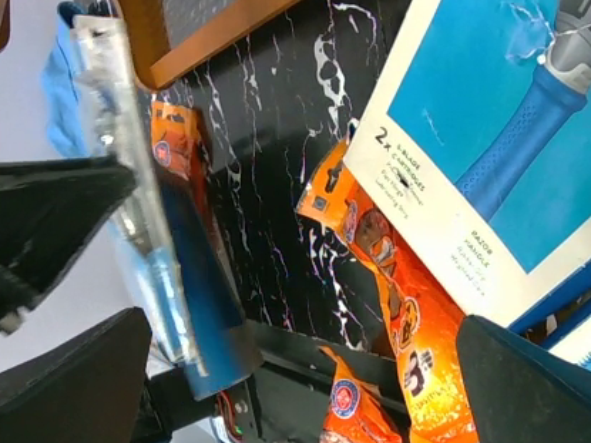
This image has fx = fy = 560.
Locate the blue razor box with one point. (583, 86)
